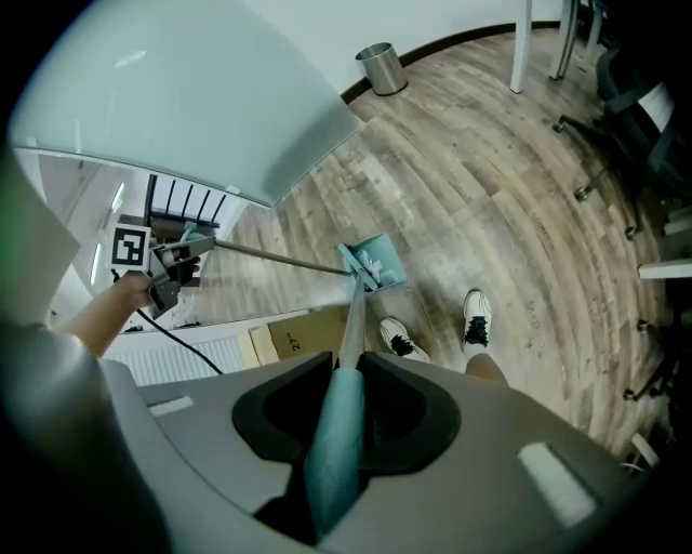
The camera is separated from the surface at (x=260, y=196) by 41.0 inches.
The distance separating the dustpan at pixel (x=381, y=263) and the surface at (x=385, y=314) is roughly 9.2 inches.
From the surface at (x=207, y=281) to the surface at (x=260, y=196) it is 81.2 inches.
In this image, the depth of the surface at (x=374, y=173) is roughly 30.0 inches.
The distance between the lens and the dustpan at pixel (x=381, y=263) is 29.0 inches.
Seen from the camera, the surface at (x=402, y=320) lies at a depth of 27.1 inches.
